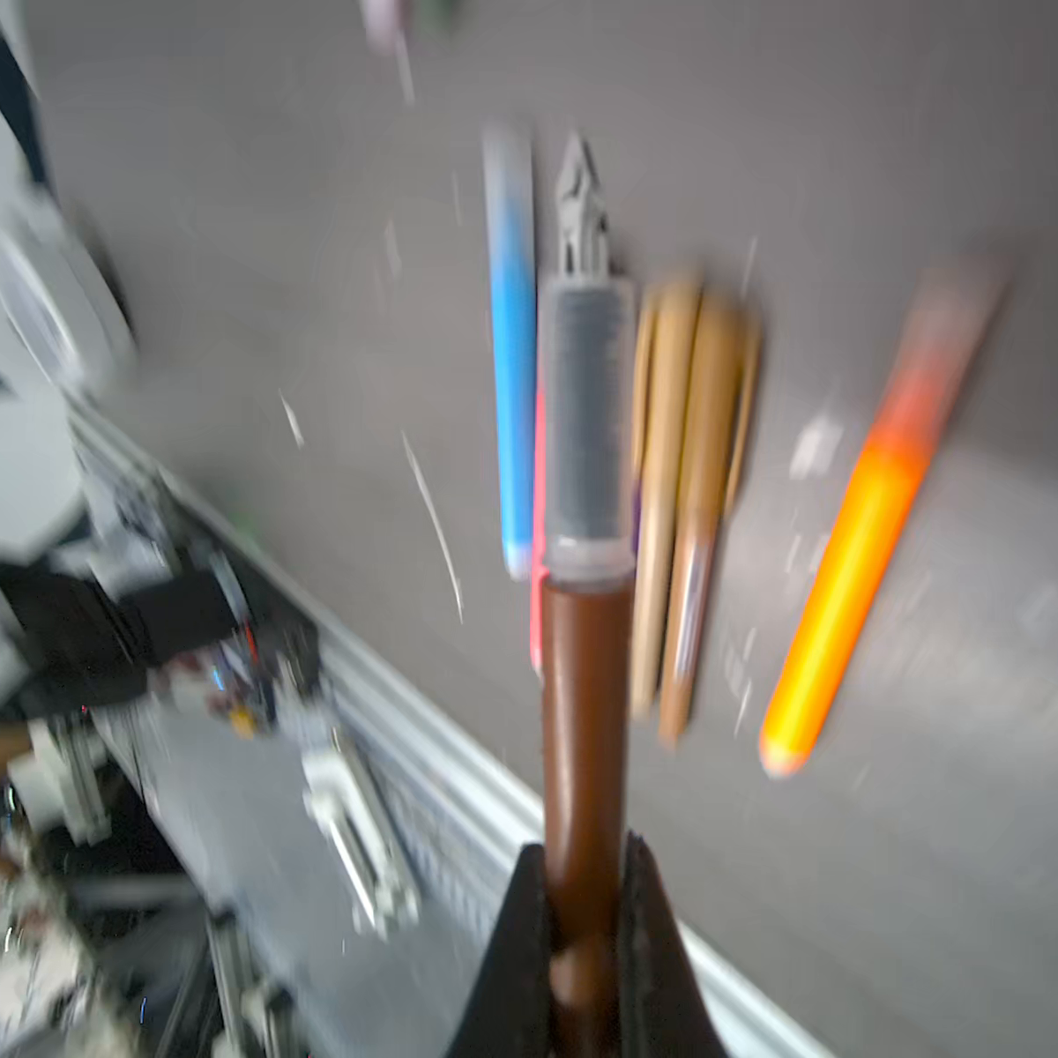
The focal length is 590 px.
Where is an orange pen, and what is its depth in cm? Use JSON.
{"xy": [957, 299], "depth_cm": 13.5}
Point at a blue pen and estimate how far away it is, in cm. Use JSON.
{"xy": [505, 137], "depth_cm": 19.6}
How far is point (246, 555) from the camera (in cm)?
41.3
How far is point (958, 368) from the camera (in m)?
0.133
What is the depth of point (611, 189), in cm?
18.0
